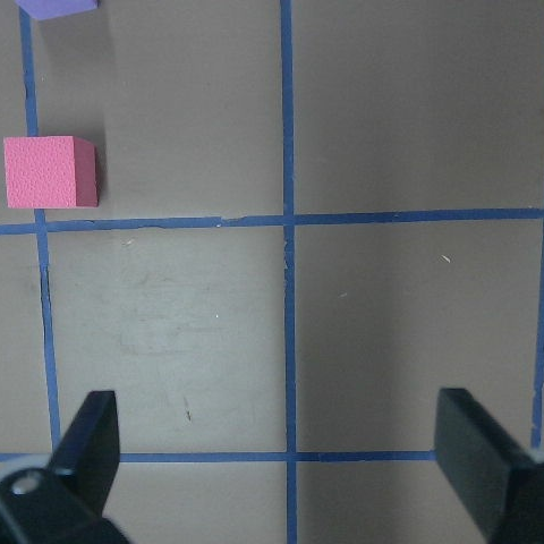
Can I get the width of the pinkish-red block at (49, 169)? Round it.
Something like 8 cm.
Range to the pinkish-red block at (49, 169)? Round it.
45 cm or so.
